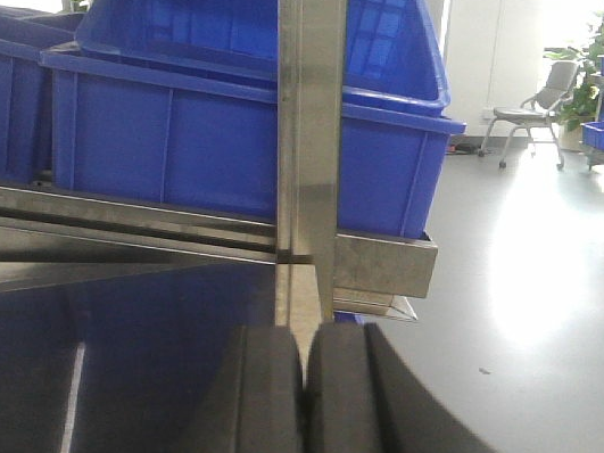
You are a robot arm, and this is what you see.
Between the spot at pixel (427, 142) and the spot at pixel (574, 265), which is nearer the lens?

spot at pixel (427, 142)

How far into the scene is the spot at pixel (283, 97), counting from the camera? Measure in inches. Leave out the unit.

22.5

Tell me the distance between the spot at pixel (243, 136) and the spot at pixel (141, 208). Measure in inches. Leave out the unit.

5.6

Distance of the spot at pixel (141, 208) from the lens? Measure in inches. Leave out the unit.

25.2

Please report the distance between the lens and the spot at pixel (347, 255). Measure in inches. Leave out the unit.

26.2

